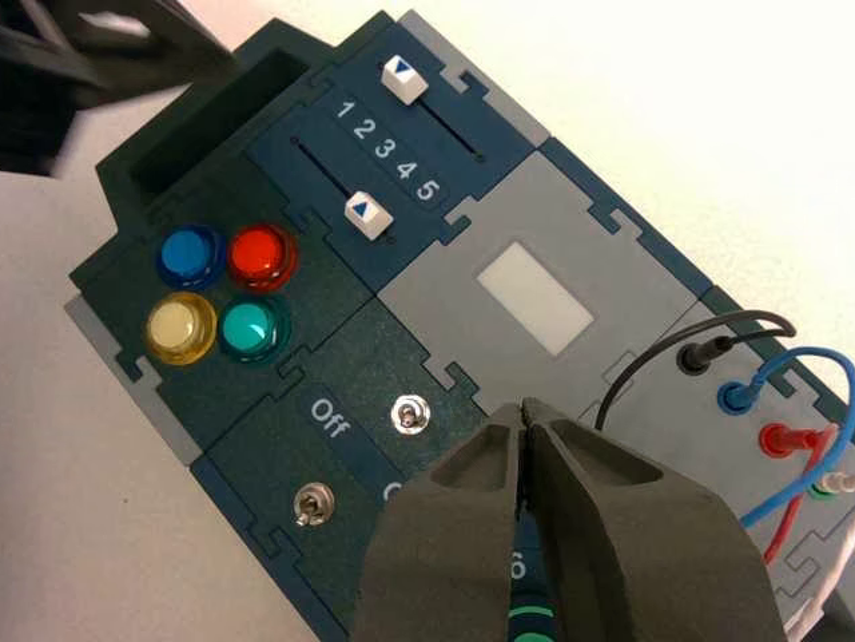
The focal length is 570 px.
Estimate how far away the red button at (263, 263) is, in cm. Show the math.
Real size ≈ 3.0 cm
Edges: (263, 224), (263, 292)
Apparent size = 292 − 224 = 68 px
Distance = focal length × real size / apparent size = 570 × 3.0 / 68 = 25.1 cm
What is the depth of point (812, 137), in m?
0.345
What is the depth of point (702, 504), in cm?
8.2
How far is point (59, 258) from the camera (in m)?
0.359
